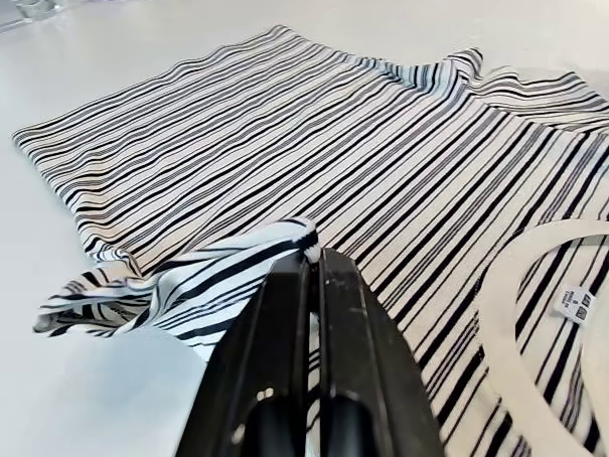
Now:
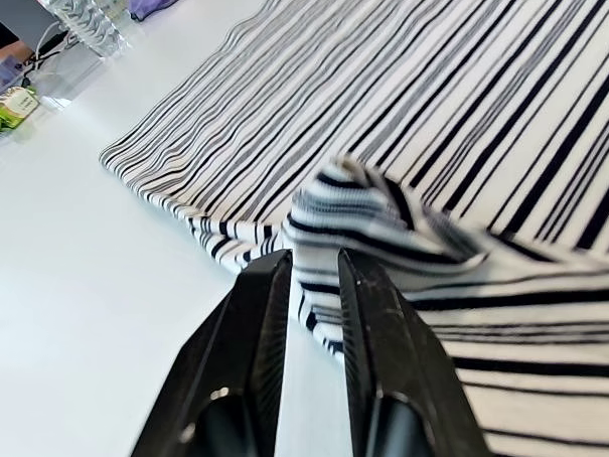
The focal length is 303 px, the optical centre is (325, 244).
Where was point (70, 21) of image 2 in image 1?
out of view
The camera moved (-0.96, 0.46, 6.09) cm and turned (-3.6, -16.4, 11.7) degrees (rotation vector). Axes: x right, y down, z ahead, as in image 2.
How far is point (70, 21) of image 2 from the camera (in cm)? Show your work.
Match in image 1: out of view, so can't triangulate
Depth ≈ 48.8 cm
